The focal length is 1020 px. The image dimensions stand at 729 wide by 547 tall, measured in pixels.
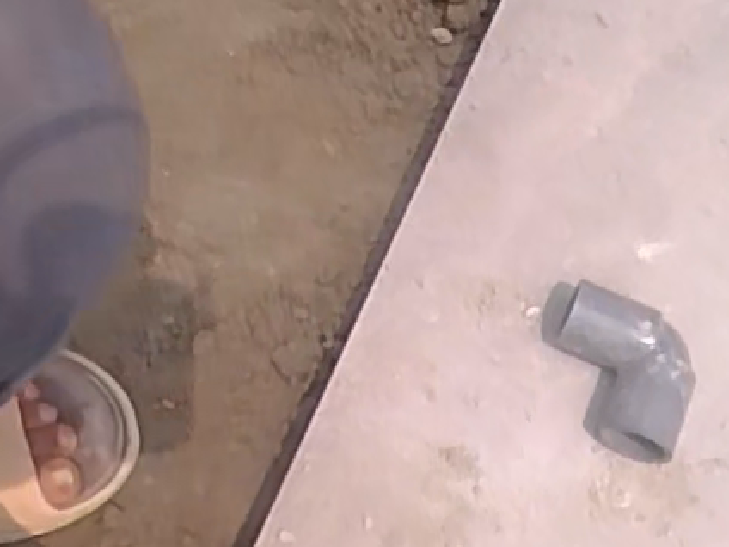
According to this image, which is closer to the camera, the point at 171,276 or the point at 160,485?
the point at 160,485

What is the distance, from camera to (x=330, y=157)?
0.68 metres

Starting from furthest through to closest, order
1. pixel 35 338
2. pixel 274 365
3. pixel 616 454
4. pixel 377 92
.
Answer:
pixel 377 92 → pixel 274 365 → pixel 616 454 → pixel 35 338

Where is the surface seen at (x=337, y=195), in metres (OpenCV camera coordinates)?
(-0.017, -0.051, 0.669)

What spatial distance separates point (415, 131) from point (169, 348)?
22.4cm

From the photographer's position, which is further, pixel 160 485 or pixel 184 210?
pixel 184 210

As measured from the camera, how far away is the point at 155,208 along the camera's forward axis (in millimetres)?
663

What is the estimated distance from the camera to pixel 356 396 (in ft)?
1.81

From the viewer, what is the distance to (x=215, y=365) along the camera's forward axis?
2.004 feet

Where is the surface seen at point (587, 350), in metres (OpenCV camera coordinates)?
(0.121, 0.042, 0.547)

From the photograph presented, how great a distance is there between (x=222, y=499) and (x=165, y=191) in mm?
207

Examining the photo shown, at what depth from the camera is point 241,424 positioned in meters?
0.60

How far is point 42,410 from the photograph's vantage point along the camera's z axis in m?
0.56

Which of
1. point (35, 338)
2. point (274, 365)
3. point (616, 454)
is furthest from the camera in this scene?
point (274, 365)

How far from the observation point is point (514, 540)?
52.7 centimetres

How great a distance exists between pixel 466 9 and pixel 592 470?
1.148 ft

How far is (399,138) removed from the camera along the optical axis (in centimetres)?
69.4

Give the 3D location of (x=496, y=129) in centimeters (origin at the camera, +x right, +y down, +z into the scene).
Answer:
(8.2, -9.0, 63.2)

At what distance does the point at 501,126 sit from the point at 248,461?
25.6cm

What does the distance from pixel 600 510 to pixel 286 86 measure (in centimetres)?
35.2

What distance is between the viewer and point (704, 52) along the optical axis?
66.9 cm

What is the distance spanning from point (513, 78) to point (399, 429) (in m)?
0.24

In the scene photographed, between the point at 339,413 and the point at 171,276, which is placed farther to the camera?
the point at 171,276
